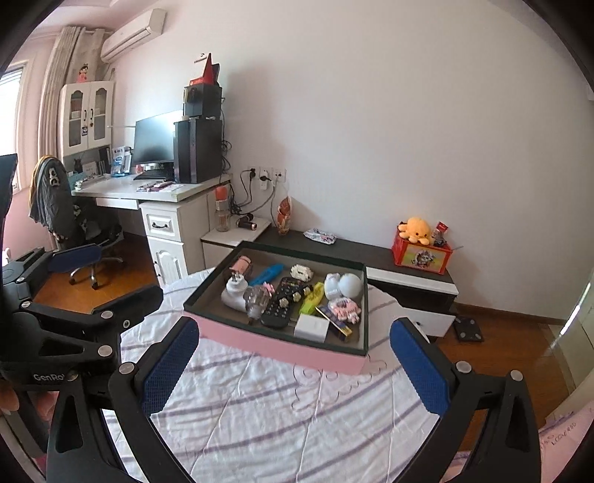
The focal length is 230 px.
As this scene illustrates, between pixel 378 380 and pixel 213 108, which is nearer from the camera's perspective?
pixel 378 380

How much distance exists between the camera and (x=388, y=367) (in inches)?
11.88

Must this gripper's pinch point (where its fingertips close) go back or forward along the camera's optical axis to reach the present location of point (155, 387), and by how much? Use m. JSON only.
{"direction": "back", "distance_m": 0.066}

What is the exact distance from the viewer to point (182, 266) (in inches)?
45.77

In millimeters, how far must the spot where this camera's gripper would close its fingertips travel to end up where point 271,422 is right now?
196

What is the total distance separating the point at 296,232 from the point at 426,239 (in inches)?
31.02

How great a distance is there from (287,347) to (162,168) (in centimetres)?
166.2

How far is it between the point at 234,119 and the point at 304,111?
1.467 feet

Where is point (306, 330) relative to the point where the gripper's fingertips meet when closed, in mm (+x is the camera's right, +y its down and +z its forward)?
(21, 80, 209)

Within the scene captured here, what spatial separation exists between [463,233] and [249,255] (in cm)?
139.2

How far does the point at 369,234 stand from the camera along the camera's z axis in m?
1.373

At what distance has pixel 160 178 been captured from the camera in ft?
4.111

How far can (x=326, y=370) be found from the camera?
0.300 m

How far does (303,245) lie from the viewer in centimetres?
130.4

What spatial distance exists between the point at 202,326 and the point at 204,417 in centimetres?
14.4

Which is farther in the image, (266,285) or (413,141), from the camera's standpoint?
(413,141)

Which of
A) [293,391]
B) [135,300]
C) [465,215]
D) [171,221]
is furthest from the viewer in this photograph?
[465,215]

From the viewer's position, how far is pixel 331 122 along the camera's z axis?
3.694 ft

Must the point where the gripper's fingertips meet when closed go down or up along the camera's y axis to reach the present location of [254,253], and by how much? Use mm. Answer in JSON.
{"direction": "up", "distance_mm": 37}

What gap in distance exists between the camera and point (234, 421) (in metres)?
0.220

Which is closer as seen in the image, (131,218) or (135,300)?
(135,300)

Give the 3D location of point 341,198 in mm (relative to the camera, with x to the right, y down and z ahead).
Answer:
(292, -330, 1320)

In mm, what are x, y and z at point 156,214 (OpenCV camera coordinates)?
(-704, -207, 1028)

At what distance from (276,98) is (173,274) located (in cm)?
120.7

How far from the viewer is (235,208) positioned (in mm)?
1484

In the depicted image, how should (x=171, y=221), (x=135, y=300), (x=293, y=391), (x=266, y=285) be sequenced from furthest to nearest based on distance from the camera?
1. (x=171, y=221)
2. (x=266, y=285)
3. (x=293, y=391)
4. (x=135, y=300)

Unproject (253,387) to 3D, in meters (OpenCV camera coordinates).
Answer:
(-0.053, 0.179, 0.269)
